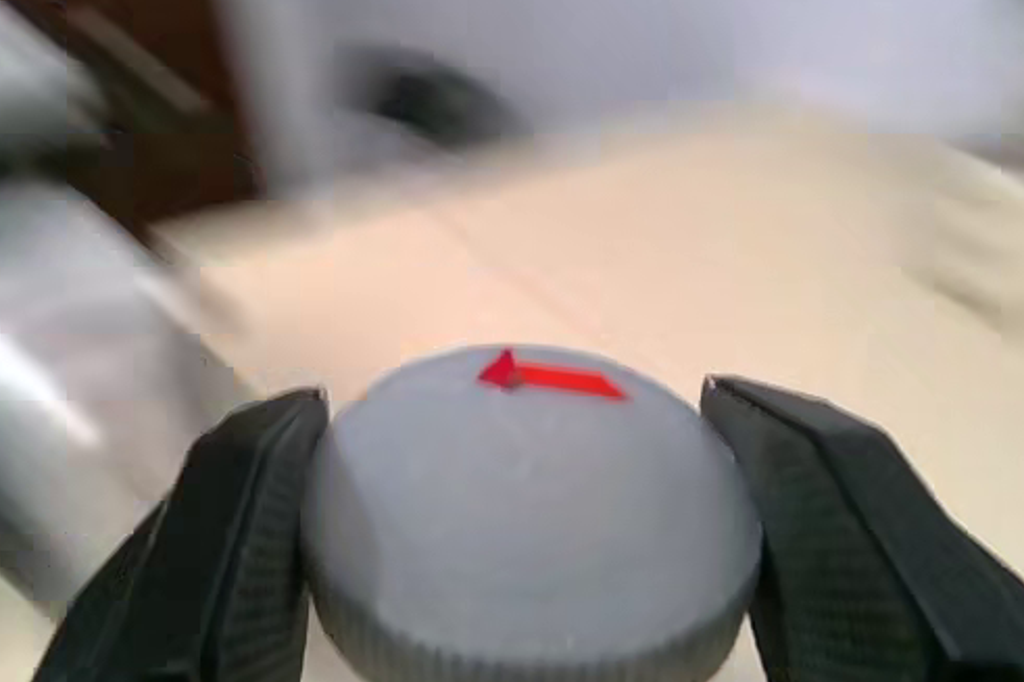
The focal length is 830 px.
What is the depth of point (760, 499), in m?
0.086
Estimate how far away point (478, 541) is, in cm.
8.0
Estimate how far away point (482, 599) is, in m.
0.074
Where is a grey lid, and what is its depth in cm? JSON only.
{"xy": [528, 537], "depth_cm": 8.0}
